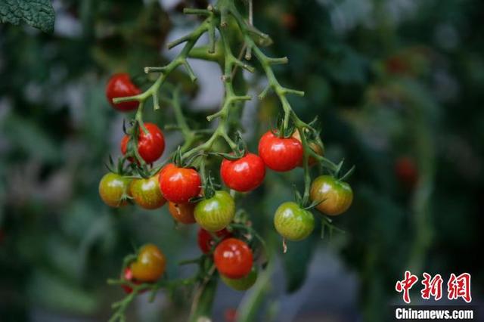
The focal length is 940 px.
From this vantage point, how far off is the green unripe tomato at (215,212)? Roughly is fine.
~0.54m
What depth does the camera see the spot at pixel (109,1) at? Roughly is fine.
~0.82m
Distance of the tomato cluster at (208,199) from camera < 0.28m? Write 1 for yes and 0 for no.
0
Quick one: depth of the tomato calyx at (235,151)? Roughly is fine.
~0.56m
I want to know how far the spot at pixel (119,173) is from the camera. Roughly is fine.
~0.59m
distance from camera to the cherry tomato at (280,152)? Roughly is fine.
~0.55m
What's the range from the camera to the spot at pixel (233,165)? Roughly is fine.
~0.56m
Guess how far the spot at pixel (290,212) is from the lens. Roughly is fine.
~0.56m
